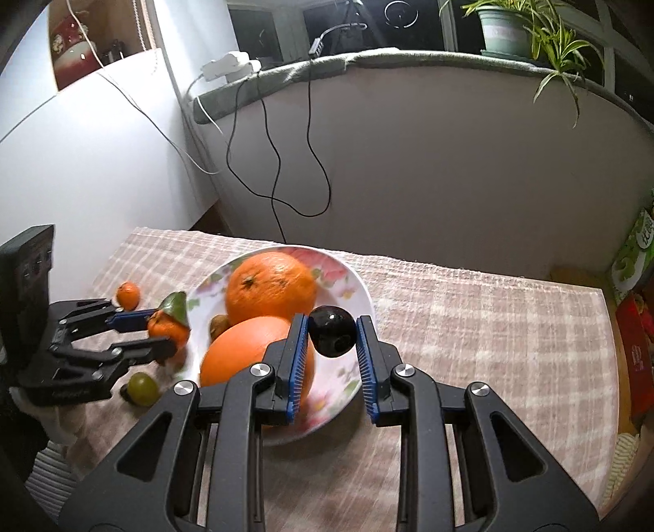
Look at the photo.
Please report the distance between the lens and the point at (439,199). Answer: Close to 47.9 cm.
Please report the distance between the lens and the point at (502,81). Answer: Close to 26.2 cm.
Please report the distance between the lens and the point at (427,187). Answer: Close to 47.2 cm.
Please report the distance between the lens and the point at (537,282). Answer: Close to 19.0 cm.
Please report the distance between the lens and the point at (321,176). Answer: Close to 54.7 cm.
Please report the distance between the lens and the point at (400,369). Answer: Close to 7.9 cm.
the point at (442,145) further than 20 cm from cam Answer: Yes
